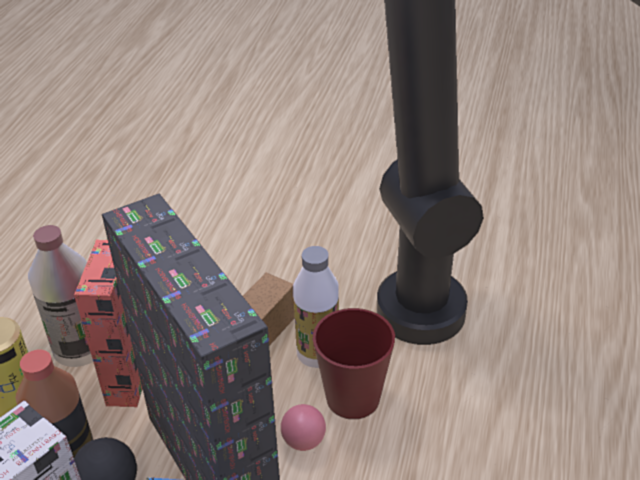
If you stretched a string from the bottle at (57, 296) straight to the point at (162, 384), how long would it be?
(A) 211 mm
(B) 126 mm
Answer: (A) 211 mm
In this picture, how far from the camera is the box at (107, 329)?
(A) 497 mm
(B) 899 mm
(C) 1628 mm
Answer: (B) 899 mm
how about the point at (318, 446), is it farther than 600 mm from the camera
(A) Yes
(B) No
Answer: (A) Yes
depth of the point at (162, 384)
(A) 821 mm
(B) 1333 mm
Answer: (A) 821 mm
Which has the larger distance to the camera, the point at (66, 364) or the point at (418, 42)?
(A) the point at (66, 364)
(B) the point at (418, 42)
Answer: (A) the point at (66, 364)
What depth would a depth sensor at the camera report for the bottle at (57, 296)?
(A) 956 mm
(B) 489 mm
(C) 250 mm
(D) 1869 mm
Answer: (A) 956 mm
